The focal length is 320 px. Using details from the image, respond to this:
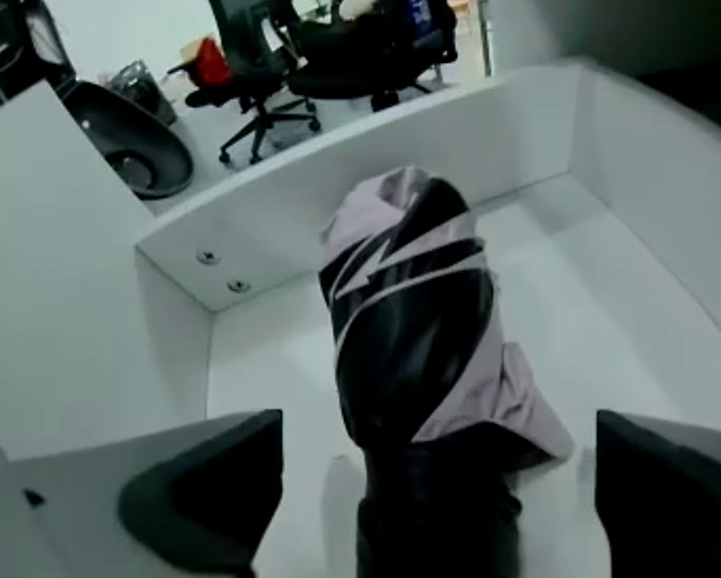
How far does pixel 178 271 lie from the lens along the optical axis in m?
0.192

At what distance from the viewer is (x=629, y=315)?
4.67 inches

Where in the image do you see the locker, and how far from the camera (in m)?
[688,277], 0.107 m

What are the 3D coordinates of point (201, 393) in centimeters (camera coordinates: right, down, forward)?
(-9.7, 6.3, 18.7)

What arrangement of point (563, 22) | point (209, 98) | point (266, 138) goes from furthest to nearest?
point (266, 138), point (209, 98), point (563, 22)

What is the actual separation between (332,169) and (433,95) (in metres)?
0.067

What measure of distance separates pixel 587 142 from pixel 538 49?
0.065 m

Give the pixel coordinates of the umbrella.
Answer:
(410,321)

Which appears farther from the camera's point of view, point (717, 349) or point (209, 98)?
point (209, 98)

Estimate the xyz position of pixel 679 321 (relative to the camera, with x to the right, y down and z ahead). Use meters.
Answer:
(0.150, 0.019, 0.105)

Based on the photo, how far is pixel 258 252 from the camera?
191 mm

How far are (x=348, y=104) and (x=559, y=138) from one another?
5.225ft

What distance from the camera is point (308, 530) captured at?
12.7 cm

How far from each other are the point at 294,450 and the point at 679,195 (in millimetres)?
222

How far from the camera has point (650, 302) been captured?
0.116 meters

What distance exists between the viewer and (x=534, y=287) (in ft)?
0.481

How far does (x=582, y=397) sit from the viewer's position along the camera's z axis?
0.112 meters

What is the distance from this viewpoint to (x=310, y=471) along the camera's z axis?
141 millimetres

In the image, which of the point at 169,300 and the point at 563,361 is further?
the point at 169,300
